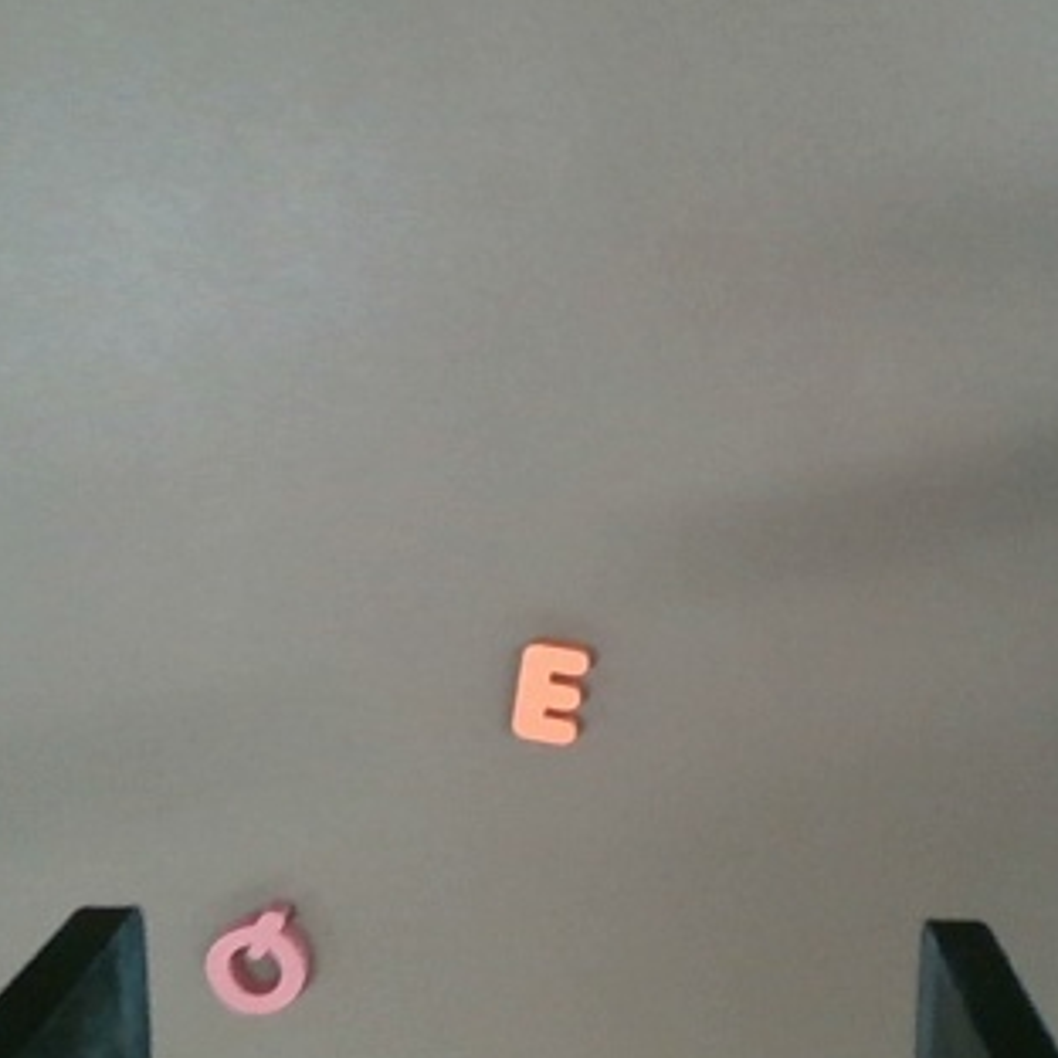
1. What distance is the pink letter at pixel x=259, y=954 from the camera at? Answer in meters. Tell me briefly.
From the lens, the pink letter at pixel x=259, y=954 is about 0.434 meters away.
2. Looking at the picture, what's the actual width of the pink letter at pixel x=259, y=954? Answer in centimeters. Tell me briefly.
In reality, the pink letter at pixel x=259, y=954 is 3.6 centimeters wide.
